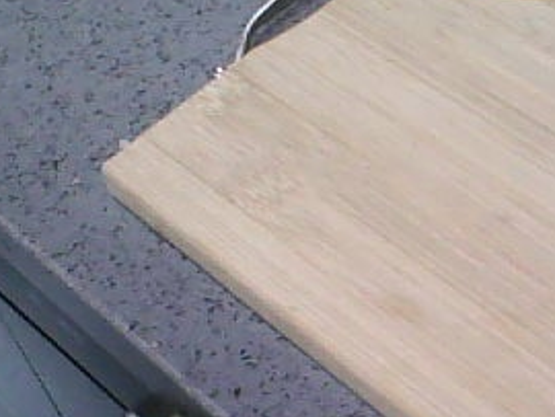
Query: Is the spot at [155, 370] more than 75 cm from where the picture was taken? True or false?
Result: False
Query: What is the depth value of the spot at [56, 239]? [centimeters]
Result: 37.5 cm
Query: Can you tell if the spot at [366, 247] is closer to the camera than the spot at [15, 146]? True or false?
Result: True
